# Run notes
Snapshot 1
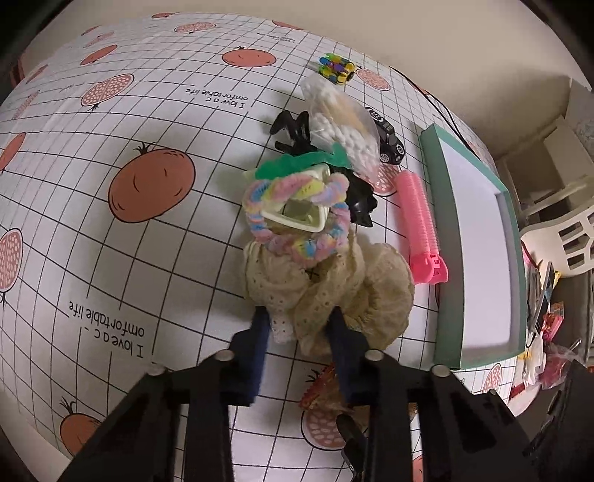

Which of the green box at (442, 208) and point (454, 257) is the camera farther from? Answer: the green box at (442, 208)
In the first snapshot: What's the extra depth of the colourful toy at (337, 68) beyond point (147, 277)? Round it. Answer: 0.08 m
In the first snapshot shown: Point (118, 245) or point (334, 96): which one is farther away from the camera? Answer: point (334, 96)
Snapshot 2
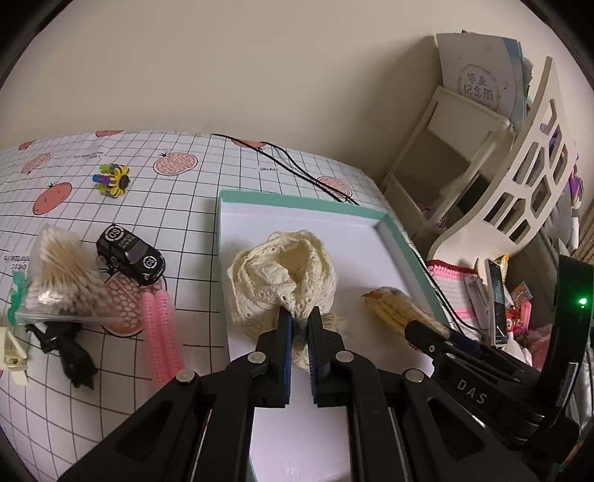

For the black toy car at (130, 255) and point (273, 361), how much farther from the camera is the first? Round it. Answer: 0.07 m
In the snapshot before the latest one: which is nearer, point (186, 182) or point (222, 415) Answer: point (222, 415)
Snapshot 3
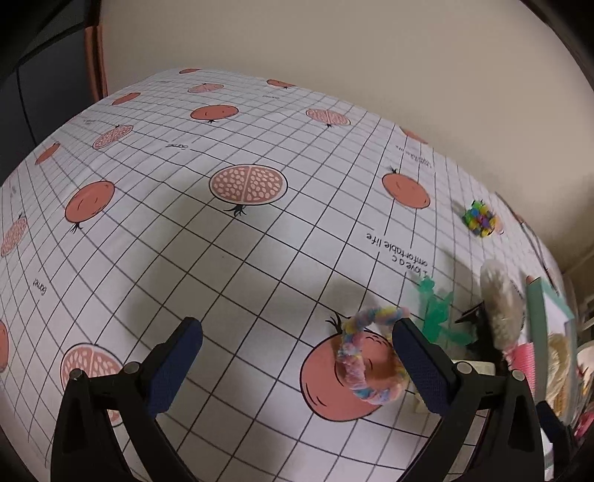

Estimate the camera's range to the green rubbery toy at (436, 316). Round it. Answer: 0.15 m
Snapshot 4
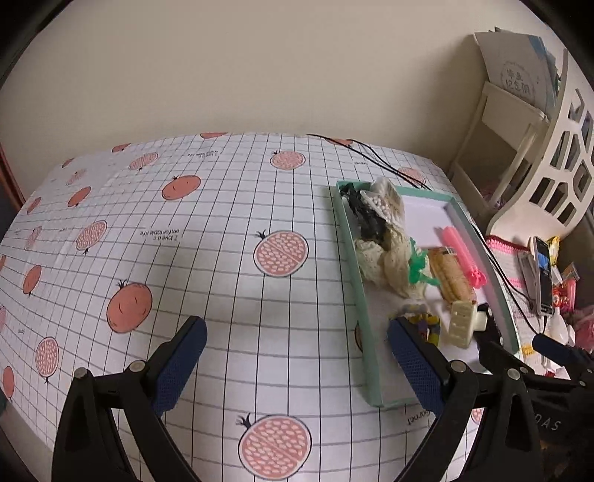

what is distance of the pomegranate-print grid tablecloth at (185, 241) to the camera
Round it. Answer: 0.27 m
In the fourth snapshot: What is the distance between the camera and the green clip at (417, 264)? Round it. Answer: 0.24 m
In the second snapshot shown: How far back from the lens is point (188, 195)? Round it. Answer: 0.24 m
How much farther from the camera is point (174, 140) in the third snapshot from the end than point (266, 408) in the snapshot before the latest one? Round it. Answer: 0.21 m
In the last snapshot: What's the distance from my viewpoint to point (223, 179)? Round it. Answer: 0.35 m
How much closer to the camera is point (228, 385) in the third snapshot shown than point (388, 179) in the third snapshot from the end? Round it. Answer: 0.41 m
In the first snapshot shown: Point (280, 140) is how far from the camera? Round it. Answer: 0.18 m
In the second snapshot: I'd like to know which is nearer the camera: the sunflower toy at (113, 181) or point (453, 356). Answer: point (453, 356)
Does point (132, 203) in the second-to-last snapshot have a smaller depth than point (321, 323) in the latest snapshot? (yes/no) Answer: yes
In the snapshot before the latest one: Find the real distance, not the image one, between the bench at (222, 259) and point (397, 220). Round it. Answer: 0.17 m
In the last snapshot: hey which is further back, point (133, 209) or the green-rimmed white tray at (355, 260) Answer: point (133, 209)
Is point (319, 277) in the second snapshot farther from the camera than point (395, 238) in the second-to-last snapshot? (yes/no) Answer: no
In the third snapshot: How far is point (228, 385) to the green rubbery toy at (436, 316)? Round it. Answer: 0.16 m
